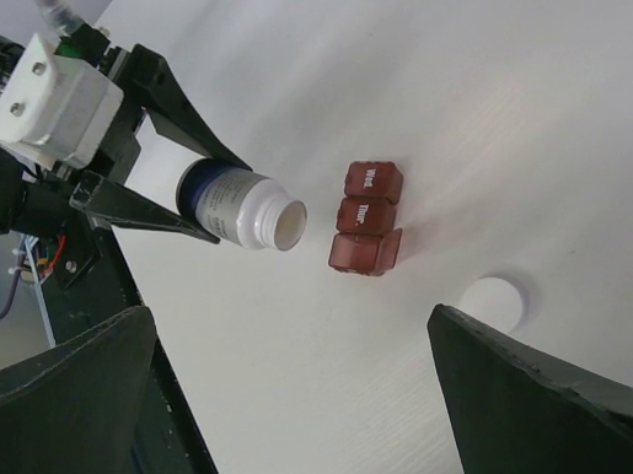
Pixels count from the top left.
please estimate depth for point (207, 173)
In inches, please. 13.0 in
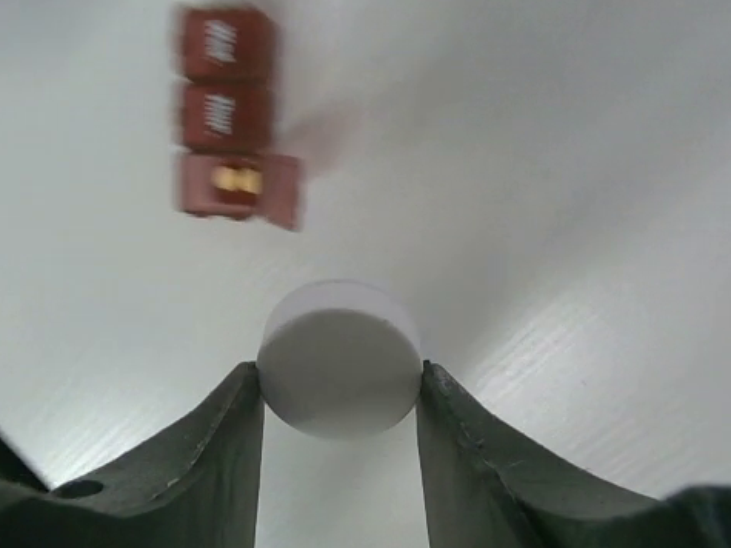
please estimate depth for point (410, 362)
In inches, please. 5.4 in
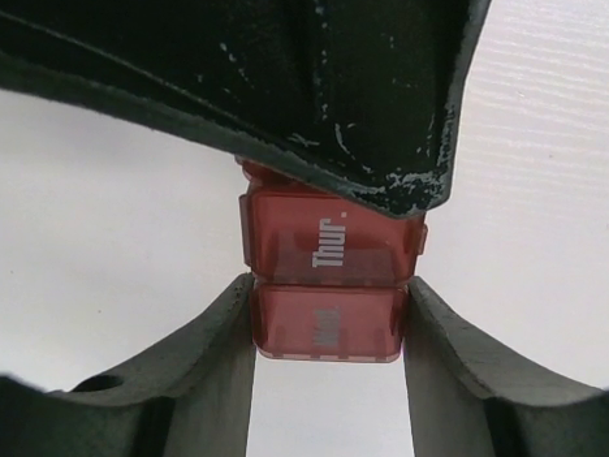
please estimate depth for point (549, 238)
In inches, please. 10.5 in
